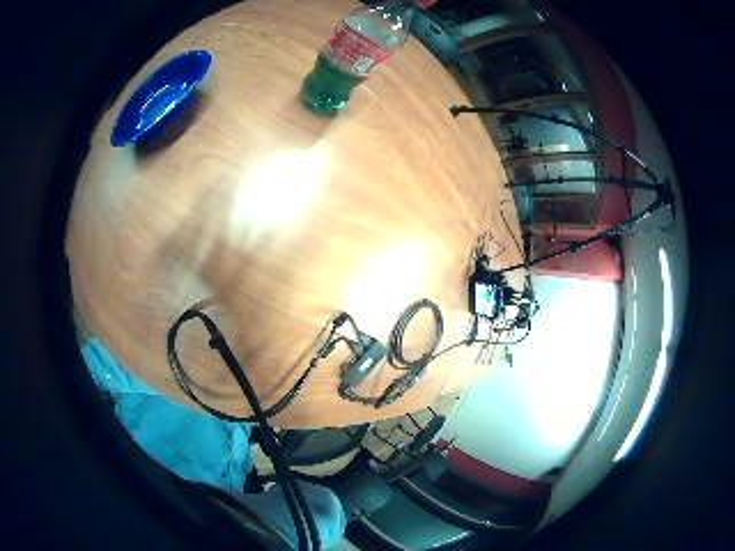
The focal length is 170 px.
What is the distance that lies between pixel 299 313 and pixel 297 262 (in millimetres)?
68

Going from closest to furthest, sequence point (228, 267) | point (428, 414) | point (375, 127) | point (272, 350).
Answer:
point (228, 267) → point (272, 350) → point (375, 127) → point (428, 414)

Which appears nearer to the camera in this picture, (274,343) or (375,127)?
(274,343)

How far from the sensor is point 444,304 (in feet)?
1.404

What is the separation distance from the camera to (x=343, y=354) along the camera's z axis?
265mm

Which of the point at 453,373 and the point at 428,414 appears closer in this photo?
the point at 453,373

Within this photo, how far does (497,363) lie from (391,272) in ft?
4.833

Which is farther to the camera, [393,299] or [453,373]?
[453,373]

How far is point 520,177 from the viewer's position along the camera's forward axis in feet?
7.176

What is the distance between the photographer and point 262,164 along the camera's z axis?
171mm

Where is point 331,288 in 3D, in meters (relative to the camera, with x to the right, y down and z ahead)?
(-0.059, 0.033, 0.244)

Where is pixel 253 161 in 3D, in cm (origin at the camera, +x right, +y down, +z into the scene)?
(-14.5, -12.7, 16.3)

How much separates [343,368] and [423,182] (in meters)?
0.397

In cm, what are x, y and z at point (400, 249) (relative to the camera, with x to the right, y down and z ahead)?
(5.2, -3.0, 31.8)

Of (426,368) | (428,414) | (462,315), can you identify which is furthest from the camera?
(428,414)

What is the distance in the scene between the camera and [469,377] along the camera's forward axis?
26.58 inches

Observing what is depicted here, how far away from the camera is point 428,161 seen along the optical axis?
1.155 feet

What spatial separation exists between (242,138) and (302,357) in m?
0.307

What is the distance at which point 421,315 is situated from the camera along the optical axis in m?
0.377

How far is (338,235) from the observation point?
0.243m

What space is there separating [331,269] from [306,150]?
0.565ft

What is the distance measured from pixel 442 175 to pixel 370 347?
0.421 meters

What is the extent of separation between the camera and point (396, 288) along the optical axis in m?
0.319
